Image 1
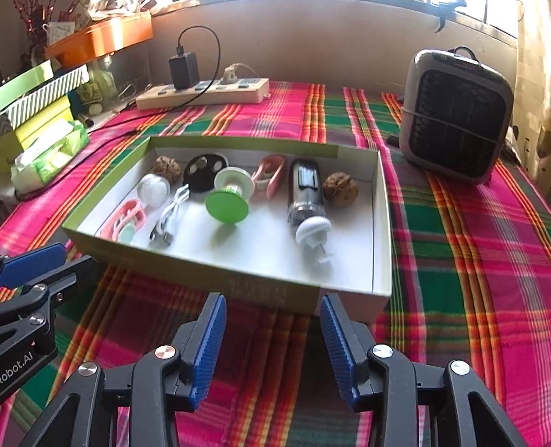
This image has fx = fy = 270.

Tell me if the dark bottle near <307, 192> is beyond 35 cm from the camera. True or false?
false
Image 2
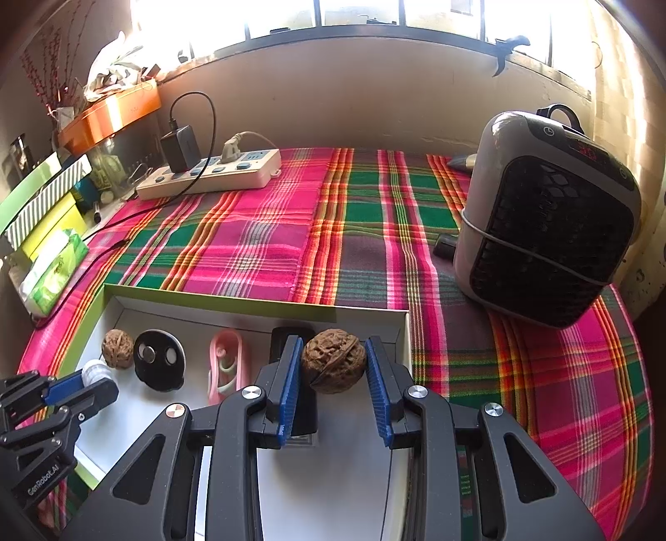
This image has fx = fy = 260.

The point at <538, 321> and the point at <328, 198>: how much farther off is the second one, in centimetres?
approximately 13.7 cm
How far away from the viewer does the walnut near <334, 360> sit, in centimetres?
approximately 10.4 cm
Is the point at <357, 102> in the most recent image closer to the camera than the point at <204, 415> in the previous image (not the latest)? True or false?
false
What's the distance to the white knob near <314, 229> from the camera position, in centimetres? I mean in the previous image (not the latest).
approximately 18.2 cm
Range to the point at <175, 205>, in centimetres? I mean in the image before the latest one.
approximately 21.8 cm
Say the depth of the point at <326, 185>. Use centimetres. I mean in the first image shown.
approximately 21.5 cm
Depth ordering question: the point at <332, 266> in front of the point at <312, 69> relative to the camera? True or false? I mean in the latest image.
true
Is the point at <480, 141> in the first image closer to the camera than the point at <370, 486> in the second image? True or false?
false
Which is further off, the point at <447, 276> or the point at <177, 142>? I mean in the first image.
the point at <177, 142>
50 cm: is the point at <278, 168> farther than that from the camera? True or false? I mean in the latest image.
false
